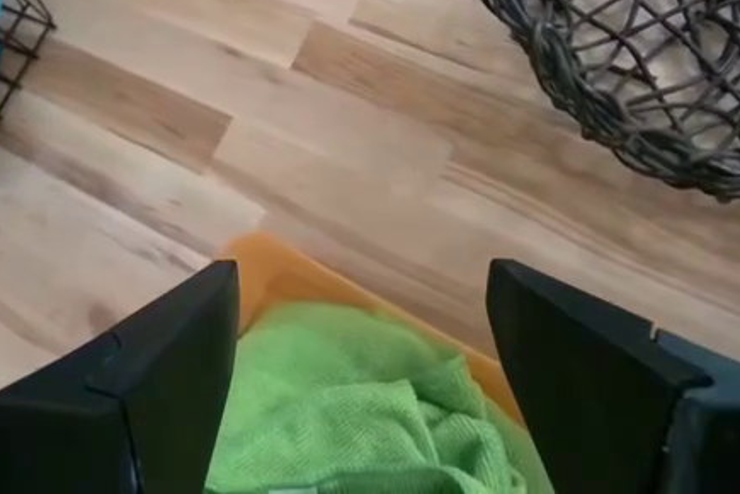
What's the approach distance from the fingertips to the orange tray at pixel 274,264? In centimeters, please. 18.1 cm
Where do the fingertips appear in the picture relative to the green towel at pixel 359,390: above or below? above
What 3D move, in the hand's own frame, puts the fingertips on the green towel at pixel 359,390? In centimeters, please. right by 0.8 cm, down by 11.8 cm, forward by 10.7 cm
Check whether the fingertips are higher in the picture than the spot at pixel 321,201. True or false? false
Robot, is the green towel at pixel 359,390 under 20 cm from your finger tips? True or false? true
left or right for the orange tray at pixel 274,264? left
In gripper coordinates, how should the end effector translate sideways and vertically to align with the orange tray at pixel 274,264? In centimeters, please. left by 3.6 cm, down by 9.3 cm
